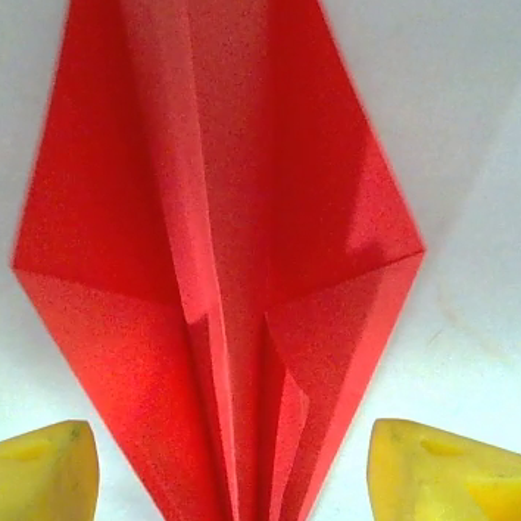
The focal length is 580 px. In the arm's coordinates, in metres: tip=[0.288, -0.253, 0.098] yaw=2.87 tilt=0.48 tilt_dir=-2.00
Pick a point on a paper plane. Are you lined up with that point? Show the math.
Paper plane: at (222, 237)
Spot straight below the gripper: (216, 384)
Offset right in the image ≈ 0.003 m
Offset up in the image ≈ 0.035 m
Image right, in the arm's axes = (cos(yaw), sin(yaw)) = (cos(2.87), sin(2.87)) = (-0.963, 0.268)
Image up, in the arm's axes = (-sin(yaw), cos(yaw)) = (-0.268, -0.963)
Move = offset right × image right + offset up × image up = 0.003 × (-0.963, 0.268) + 0.035 × (-0.268, -0.963) = (-0.012, -0.033) m
Goal = tip + move = (0.288, -0.253) + (-0.012, -0.033) = (0.276, -0.286) m
Length of the move = √((-0.012)² + (-0.033)²) = 0.035 m
Lined up (within 0.02 m)? 0.035 ≥ 0.02, so no
